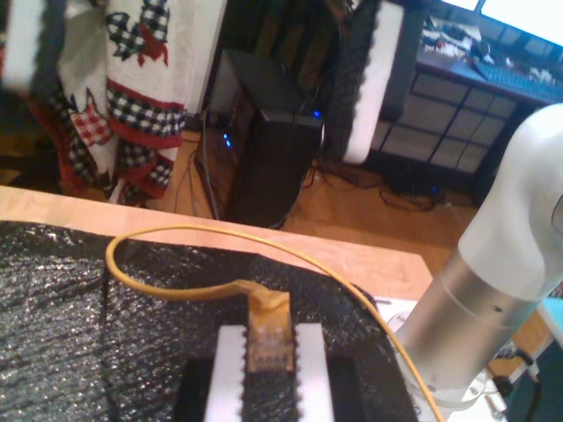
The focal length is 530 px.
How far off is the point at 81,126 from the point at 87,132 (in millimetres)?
16

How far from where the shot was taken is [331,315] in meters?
0.50

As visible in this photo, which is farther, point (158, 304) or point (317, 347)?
point (158, 304)

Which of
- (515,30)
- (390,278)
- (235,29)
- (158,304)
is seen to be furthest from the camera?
(235,29)

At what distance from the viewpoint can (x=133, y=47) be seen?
940 mm

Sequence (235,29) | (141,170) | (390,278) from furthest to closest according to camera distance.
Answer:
(235,29) → (141,170) → (390,278)

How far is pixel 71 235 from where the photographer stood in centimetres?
47.1

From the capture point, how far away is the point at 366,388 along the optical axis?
0.45 m

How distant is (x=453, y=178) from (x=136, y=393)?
243.3cm

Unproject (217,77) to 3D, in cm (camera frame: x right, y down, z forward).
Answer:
(-23.6, -49.9, 195.6)

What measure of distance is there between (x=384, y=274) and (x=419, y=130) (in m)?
1.82

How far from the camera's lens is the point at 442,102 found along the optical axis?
91.48 inches

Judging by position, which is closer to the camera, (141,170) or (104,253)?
(104,253)

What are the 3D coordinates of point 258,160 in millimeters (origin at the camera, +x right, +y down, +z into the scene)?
(-74, -166, 1623)

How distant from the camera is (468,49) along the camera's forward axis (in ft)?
6.33

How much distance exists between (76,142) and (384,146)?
1626mm

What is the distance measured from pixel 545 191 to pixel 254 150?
1220 mm

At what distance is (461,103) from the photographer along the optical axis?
7.660 ft

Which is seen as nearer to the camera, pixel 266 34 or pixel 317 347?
pixel 317 347

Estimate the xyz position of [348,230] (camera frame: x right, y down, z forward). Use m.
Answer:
(0.256, 0.061, 2.072)

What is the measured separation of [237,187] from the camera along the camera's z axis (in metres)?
1.68

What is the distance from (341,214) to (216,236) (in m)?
1.54

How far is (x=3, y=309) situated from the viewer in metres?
0.39
